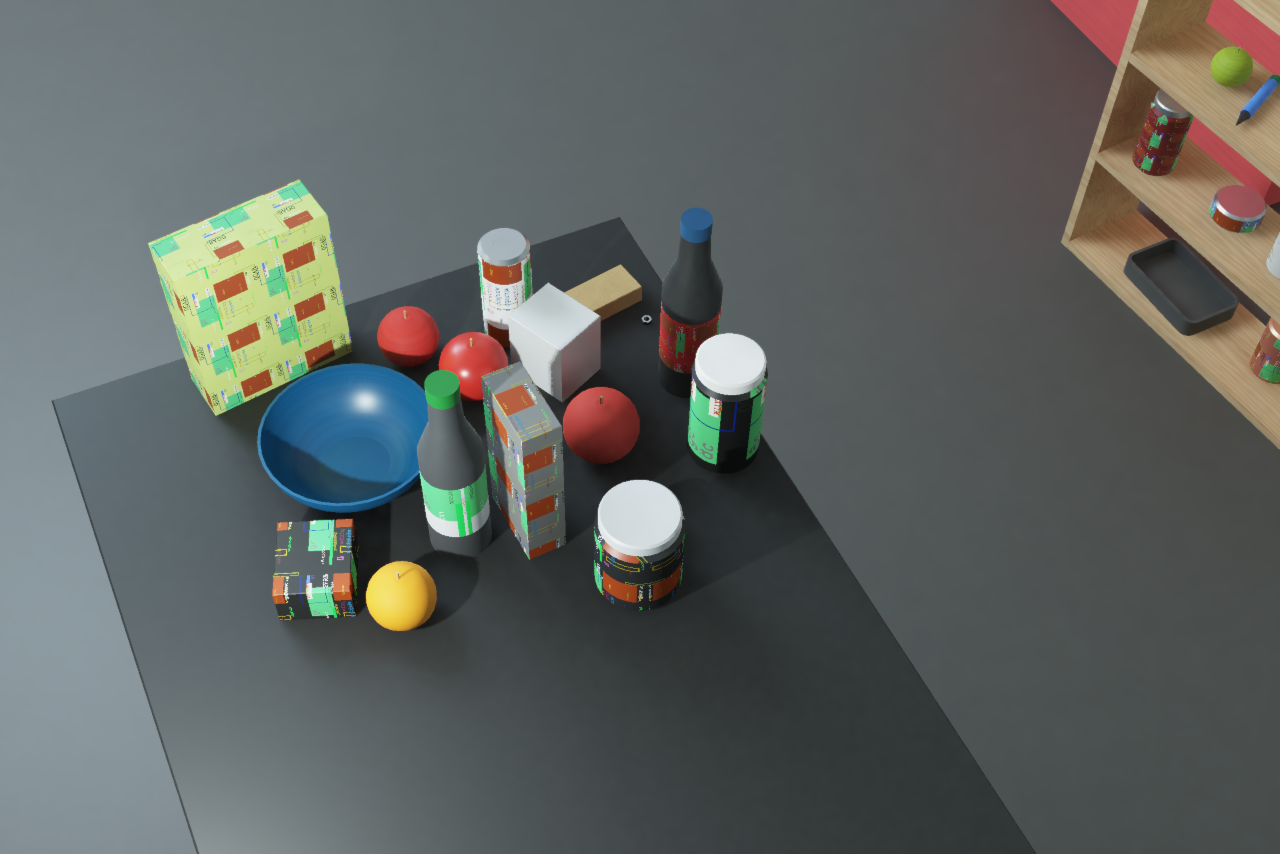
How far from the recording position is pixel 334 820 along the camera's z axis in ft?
4.484

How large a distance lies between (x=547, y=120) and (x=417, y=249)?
41.6cm

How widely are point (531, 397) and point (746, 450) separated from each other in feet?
0.855

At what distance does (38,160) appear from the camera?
3.009 m

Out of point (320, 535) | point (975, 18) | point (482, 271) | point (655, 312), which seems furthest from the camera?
point (975, 18)

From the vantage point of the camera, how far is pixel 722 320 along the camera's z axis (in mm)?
2792

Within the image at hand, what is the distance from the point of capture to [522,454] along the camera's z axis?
139.8 centimetres

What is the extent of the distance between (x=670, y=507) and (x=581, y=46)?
1993 mm

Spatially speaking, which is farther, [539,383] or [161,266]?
[539,383]

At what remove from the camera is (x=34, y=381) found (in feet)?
8.795

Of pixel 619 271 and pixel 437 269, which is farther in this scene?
pixel 437 269

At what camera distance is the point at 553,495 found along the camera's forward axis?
1.470 m

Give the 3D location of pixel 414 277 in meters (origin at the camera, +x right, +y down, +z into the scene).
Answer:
(-0.402, -0.266, 2.842)

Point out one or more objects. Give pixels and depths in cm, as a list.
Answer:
- box (254, 295): 154.7 cm

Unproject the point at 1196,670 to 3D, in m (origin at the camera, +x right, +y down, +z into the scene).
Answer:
(0.831, 0.364, 2.381)

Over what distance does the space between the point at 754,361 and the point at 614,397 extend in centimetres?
15.1

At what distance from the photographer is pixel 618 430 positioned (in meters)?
1.556

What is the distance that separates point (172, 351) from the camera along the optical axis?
107.34 inches
